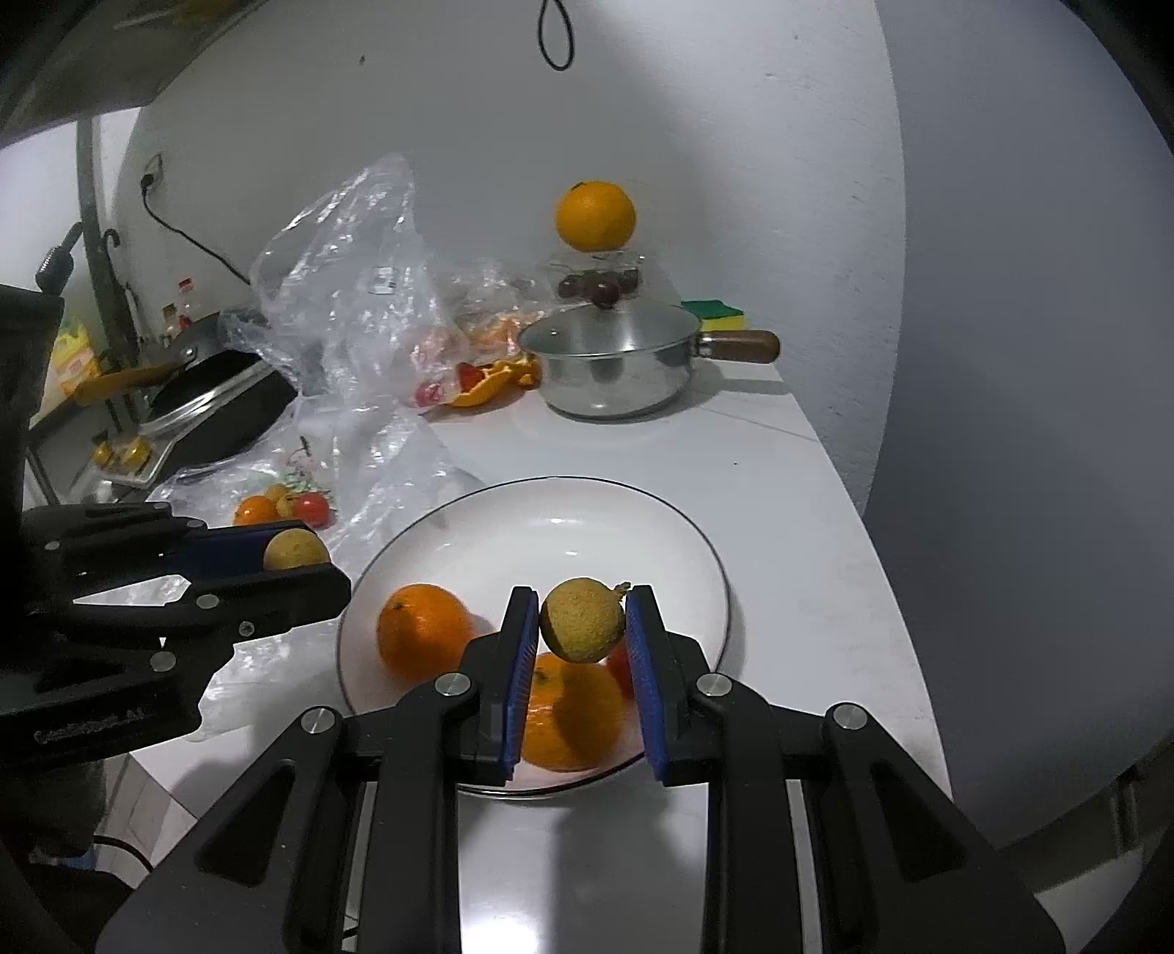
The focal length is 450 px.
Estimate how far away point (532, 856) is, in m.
0.120
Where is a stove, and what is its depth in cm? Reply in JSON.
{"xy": [213, 412], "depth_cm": 38.7}
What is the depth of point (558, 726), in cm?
12.8
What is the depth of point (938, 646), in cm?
35.4
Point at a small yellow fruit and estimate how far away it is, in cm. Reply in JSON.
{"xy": [582, 618], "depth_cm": 11.4}
